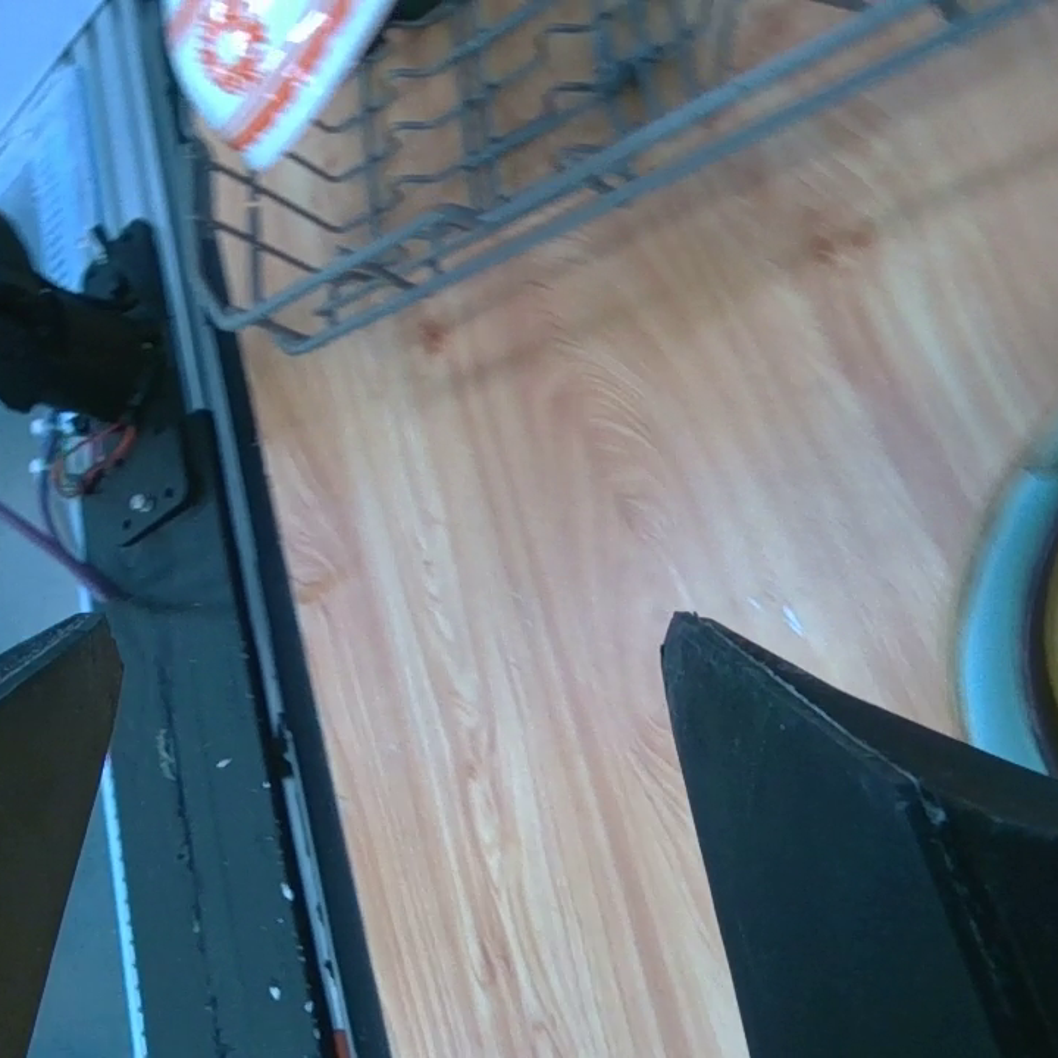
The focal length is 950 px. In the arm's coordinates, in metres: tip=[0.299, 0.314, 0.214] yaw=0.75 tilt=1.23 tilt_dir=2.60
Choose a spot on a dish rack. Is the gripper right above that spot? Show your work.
Dish rack: pixel (525, 112)
Where the gripper would land: (782, 699)
Gap right in the picture: about -0.081 m
Gap up in the picture: about 0.253 m
Picture right, in the arm's axes = (cos(yaw), sin(yaw)) = (cos(0.75), sin(0.75)) = (0.732, 0.682)
Picture up, in the arm's axes = (-sin(yaw), cos(yaw)) = (-0.682, 0.732)
Move = gap right * picture right + gap up * picture up = -0.081 * (0.732, 0.682) + 0.253 * (-0.682, 0.732) = (-0.232, 0.130) m
Goal = tip + move = (0.299, 0.314) + (-0.232, 0.130) = (0.067, 0.444) m
Distance to move = sqrt((-0.232)^2 + 0.130^2) = 0.266 m
Lined up (within 0.02 m)? 0.266 >= 0.02, so no
